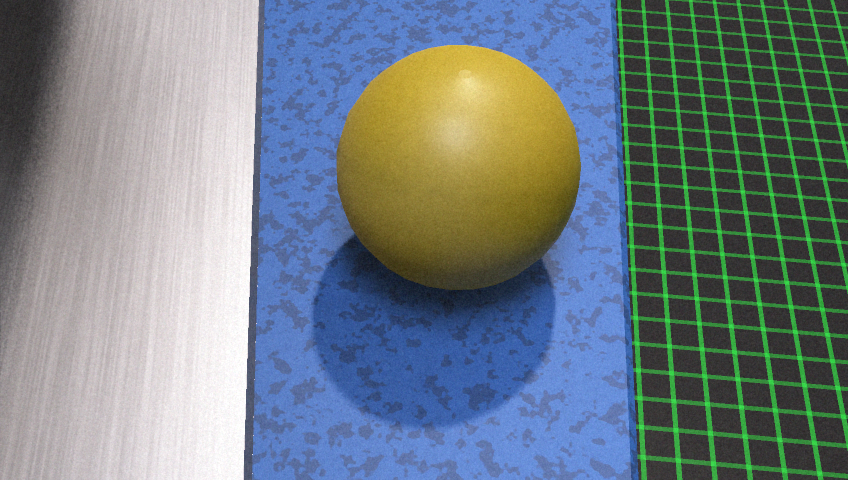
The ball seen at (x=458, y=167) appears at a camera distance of 22 cm.
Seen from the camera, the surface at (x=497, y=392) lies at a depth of 25 cm.
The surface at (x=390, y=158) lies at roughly 23 cm from the camera.
